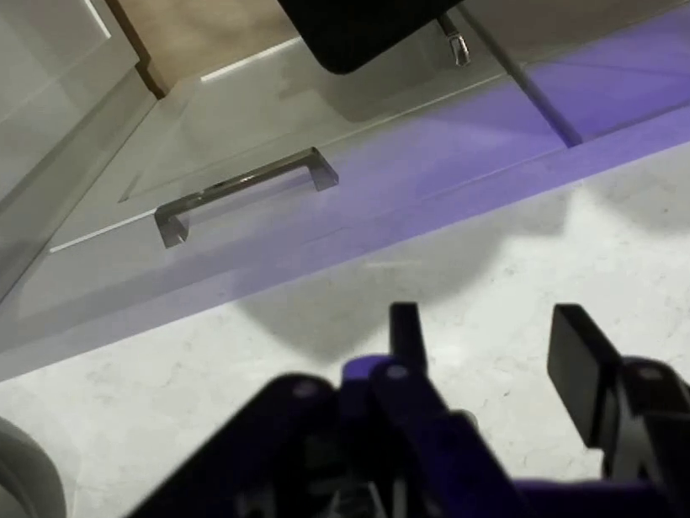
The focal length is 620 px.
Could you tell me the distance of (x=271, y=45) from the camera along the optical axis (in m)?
1.16

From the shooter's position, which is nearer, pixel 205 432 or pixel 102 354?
pixel 102 354

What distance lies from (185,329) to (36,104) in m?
0.54

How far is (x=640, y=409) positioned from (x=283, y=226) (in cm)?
34.9

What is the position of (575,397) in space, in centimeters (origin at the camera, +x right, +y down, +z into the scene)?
(5.6, 3.4, 14.6)

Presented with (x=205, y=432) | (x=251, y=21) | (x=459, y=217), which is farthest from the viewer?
(x=251, y=21)

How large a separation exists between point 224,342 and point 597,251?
0.22 m

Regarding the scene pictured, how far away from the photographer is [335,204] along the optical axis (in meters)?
0.44

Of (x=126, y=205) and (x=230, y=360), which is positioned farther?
(x=126, y=205)

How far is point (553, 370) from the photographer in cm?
16.4

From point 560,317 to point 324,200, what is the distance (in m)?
0.31

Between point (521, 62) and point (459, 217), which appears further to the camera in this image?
point (521, 62)

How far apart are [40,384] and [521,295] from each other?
289mm

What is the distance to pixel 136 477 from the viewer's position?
423 millimetres

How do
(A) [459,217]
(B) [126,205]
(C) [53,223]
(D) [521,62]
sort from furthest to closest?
(C) [53,223] → (B) [126,205] → (D) [521,62] → (A) [459,217]

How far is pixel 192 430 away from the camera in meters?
0.40

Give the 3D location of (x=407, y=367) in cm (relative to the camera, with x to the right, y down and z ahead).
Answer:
(1.3, 2.3, 12.7)

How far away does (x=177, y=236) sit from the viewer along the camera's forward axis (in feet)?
1.63

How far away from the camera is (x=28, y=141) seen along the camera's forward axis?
2.345 feet

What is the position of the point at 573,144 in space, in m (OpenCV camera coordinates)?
(0.140, -0.070, 0.375)

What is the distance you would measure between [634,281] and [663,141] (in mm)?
81

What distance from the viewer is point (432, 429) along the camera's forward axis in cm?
9.8

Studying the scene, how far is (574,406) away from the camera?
5.74 inches
